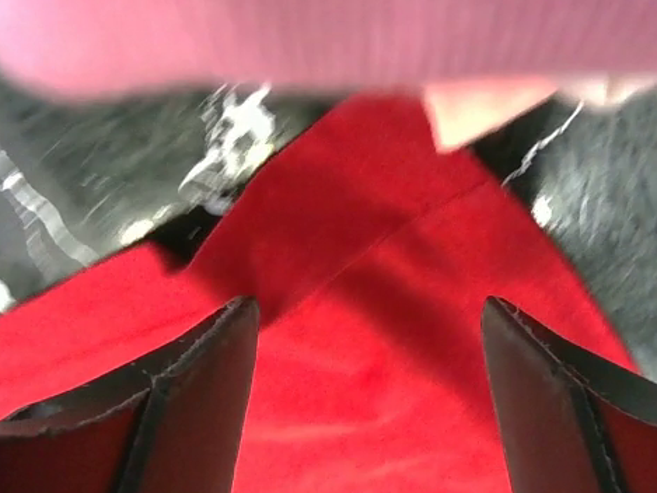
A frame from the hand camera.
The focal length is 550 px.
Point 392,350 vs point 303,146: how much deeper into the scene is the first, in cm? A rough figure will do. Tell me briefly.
Around 3 cm, I think.
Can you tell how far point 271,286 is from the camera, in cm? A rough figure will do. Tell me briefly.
It's roughly 17 cm from the lens.
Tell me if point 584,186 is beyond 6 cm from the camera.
yes
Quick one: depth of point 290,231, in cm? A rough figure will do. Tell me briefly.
Estimated at 16 cm.
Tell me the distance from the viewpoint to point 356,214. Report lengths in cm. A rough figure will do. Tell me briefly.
16 cm.
